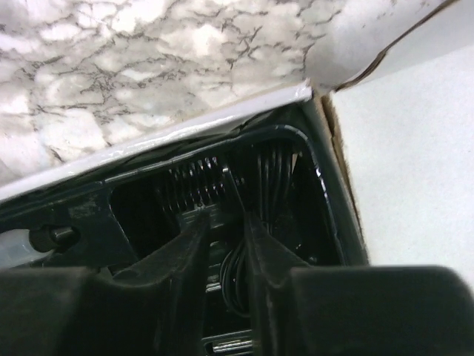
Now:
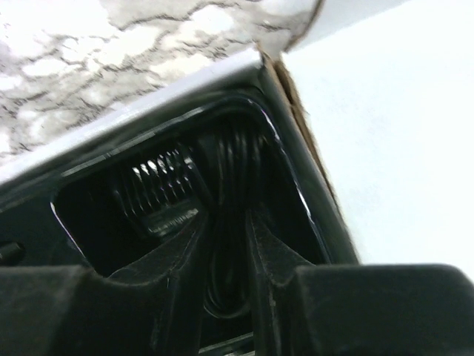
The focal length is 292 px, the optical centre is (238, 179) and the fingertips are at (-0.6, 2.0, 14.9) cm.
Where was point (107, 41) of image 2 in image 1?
[120, 8]
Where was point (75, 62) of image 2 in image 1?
[89, 28]
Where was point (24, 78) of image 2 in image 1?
[42, 42]
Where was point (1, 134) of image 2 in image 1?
[20, 96]
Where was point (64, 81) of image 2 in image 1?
[79, 46]
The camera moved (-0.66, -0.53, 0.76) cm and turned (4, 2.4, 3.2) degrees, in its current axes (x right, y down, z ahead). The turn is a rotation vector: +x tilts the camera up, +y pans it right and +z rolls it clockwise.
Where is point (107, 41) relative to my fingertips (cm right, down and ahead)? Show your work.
Same point in image 1: (120, 8)
Lens distortion: small
With the camera's turn undone = (120, 8) rotated by (-4, -2.4, -3.2) degrees = (101, 38)
Shift in x = 101 - 107 = -6 px, too small to triangulate
Depth by eye ≈ 15.4 cm
Right of the camera ≈ -7.0 cm
Down from the camera ≈ -7.4 cm
From the fingertips = (right, down, depth) - fingertips = (-7.0, -7.4, 15.4) - (-0.6, 2.0, 14.9) = (-6.4, -9.4, 0.5) cm
Would closing now pinch that exact spot? no
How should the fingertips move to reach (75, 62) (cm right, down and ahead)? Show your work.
Same point in image 1: (89, 28)
Lens distortion: small
With the camera's turn undone = (89, 28) rotated by (-4, -2.4, -3.2) degrees = (71, 59)
Shift in x = 71 - 75 = -4 px, too small to triangulate
Depth by eye ≈ 15.7 cm
Right of the camera ≈ -8.9 cm
Down from the camera ≈ -6.4 cm
From the fingertips = (right, down, depth) - fingertips = (-8.9, -6.4, 15.7) - (-0.6, 2.0, 14.9) = (-8.3, -8.4, 0.8) cm
Would closing now pinch that exact spot? no
